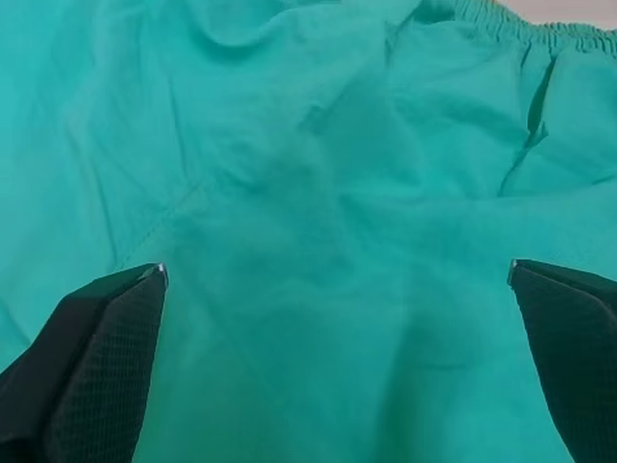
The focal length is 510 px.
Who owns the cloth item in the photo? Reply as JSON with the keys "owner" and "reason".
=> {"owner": null, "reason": "The photo doesn't show who owns it."}
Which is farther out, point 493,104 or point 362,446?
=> Point 493,104
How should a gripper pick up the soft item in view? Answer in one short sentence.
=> Pinch a raised fold gently and lift slowly so that it doesn't snag or slip.
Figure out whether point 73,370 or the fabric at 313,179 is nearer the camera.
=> Point 73,370
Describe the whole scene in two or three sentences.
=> A wrinkled teal-green cloth item fills nearly the whole view, with a gathered, elastic-looking edge at the top right. Two dark, textured gripper fingers reach in from the lower left and lower right. A bit of pale surface shows in the top right corner.
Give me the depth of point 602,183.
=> 185 mm
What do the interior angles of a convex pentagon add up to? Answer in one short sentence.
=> They add up to 540 degrees.
